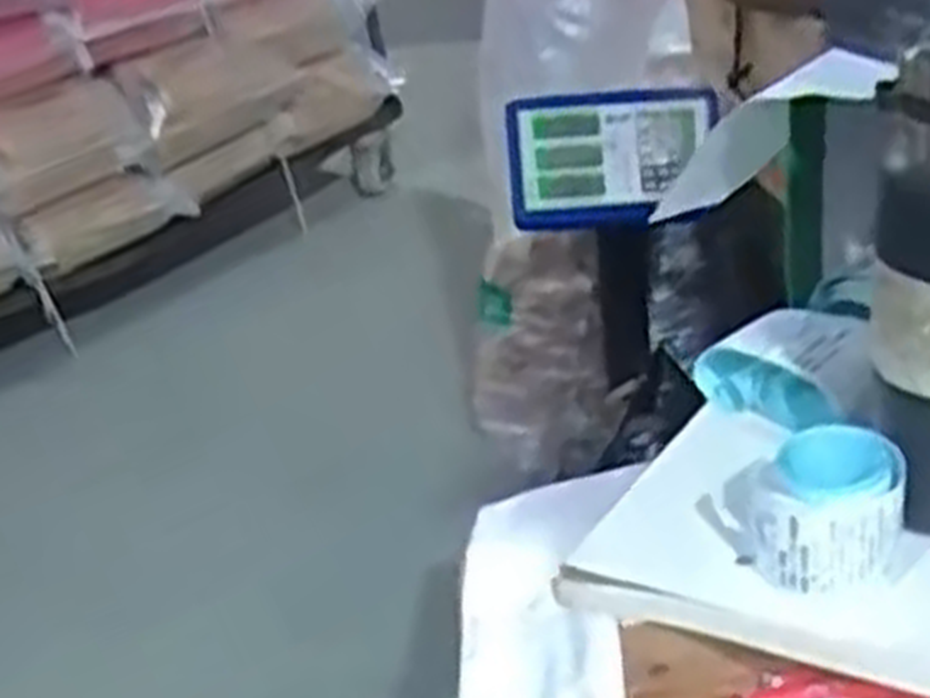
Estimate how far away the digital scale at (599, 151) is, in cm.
154.0
